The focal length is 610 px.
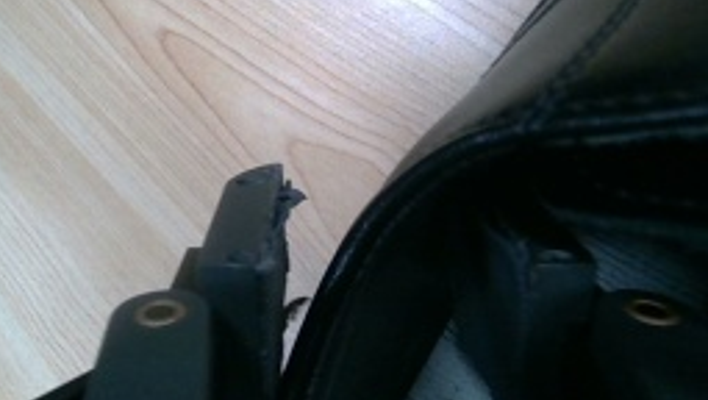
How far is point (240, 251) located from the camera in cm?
7.8

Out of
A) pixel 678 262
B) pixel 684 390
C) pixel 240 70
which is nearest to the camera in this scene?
pixel 684 390

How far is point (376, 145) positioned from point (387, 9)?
1.52 inches

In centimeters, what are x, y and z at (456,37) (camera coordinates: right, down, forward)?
(2.7, -4.3, 16.0)

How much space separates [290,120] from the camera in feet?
0.561

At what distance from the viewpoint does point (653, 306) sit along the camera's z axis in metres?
0.075

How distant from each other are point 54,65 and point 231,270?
0.161 metres

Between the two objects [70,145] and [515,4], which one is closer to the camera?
[515,4]

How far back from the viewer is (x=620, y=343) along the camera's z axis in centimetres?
6.9

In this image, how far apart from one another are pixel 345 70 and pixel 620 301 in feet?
0.360

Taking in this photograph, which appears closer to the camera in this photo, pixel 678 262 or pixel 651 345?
pixel 651 345

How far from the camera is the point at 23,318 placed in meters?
0.190

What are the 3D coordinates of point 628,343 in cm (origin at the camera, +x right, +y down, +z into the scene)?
(3.0, 1.6, 6.9)

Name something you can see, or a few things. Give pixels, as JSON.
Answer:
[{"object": "collar", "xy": [387, 268]}]

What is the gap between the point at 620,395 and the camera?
64mm

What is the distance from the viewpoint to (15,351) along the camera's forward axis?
18.9cm

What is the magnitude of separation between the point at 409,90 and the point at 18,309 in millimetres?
143

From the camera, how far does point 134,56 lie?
190 mm
